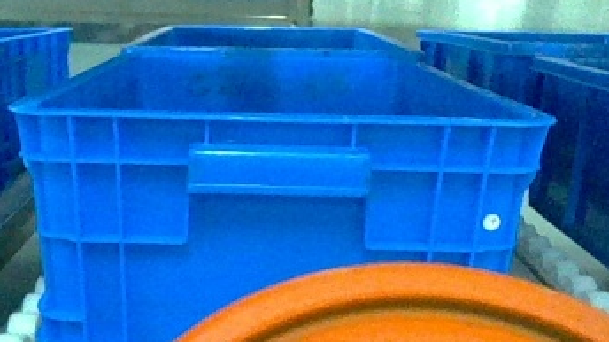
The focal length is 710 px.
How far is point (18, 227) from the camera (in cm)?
71.8
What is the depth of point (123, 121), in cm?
40.6
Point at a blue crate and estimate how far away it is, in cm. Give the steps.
Location: (204, 176)
Edges: (40, 211), (538, 156)
Size in pixels = √((538 − 40)² + (211 − 156)²) = 501 px
Real size ≈ 30.1 cm
Distance = focal length × real size ÷ size in pixels = 710 × 30.1 ÷ 501 = 42.7 cm
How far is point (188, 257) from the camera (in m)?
0.445
